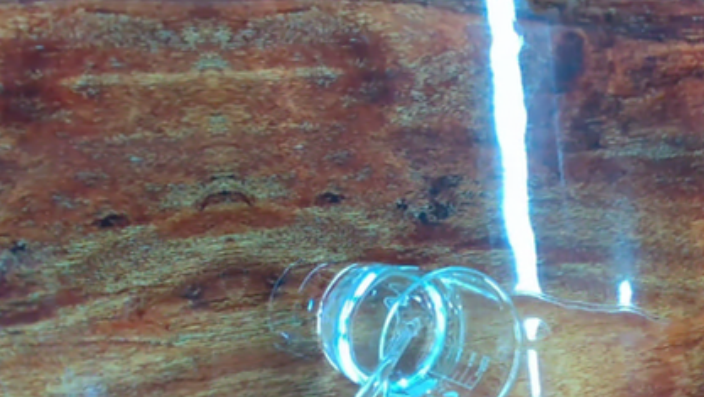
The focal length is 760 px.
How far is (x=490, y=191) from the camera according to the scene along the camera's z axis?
0.594 metres

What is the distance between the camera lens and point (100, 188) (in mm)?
491

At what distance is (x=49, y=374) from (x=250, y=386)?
0.130m

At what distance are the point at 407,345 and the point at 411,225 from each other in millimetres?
90

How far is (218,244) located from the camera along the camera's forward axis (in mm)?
517

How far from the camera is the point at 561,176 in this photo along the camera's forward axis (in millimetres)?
618

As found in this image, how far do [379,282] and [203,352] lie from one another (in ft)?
0.418

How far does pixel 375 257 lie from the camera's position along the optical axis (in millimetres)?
558

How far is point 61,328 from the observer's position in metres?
0.479

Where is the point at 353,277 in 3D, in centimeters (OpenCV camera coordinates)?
(0.1, 5.7, 54.6)

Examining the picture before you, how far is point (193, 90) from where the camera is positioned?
0.515 m

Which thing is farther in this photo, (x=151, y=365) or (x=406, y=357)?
(x=406, y=357)

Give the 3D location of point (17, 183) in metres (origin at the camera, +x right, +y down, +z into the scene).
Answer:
(-0.207, -0.009, 0.473)

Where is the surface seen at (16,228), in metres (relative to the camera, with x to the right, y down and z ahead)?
(-0.208, 0.019, 0.472)

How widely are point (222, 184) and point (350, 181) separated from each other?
0.308ft

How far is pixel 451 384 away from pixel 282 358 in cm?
12.7

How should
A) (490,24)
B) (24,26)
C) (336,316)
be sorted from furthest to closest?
1. (490,24)
2. (336,316)
3. (24,26)

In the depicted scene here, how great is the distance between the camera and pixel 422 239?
1.877ft

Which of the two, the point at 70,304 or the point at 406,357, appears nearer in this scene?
the point at 70,304

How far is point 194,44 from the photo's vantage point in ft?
1.694

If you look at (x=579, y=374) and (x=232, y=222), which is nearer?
(x=232, y=222)

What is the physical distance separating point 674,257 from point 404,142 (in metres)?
0.268

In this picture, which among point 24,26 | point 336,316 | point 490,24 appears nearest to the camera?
point 24,26
